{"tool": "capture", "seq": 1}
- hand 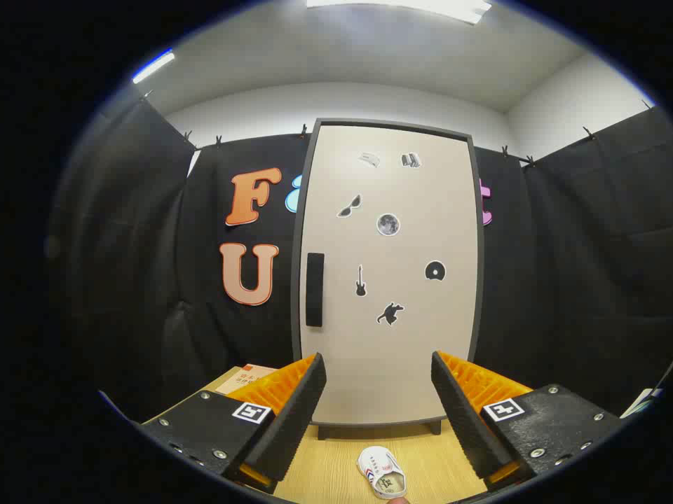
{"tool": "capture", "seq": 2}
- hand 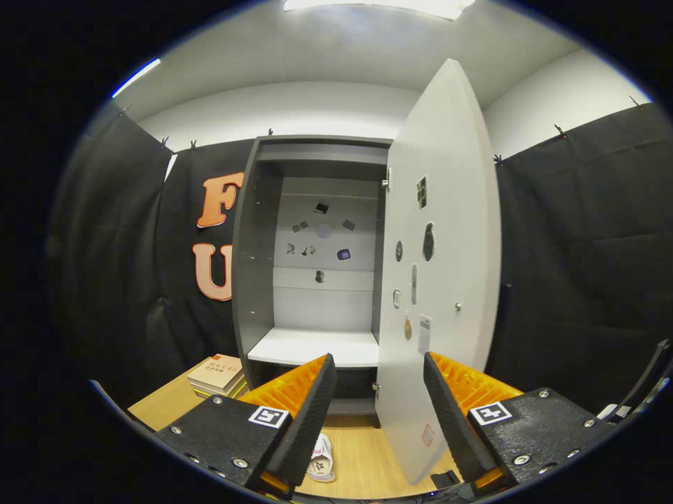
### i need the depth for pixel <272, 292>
I'd estimate 0.762 m.

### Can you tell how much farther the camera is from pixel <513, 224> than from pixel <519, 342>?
Pixel <513, 224> sits 0.166 m further back.

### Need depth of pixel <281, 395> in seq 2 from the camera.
Somewhere near 0.095 m.

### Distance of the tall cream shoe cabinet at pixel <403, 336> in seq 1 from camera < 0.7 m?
yes

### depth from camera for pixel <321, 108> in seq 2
Its depth is about 1.387 m.

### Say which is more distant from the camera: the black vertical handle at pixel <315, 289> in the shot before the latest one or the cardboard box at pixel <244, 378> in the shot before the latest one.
The cardboard box is further.

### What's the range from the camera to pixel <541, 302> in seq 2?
Its depth is about 0.662 m.

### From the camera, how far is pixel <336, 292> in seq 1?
0.336 m from the camera.

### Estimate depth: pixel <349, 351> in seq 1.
It's 0.323 m away.

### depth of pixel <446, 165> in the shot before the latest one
Pixel <446, 165> in the shot before the latest one sits about 0.350 m away.

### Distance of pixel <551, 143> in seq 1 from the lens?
Roughly 0.920 m from the viewpoint.

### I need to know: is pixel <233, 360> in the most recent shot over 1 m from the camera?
no

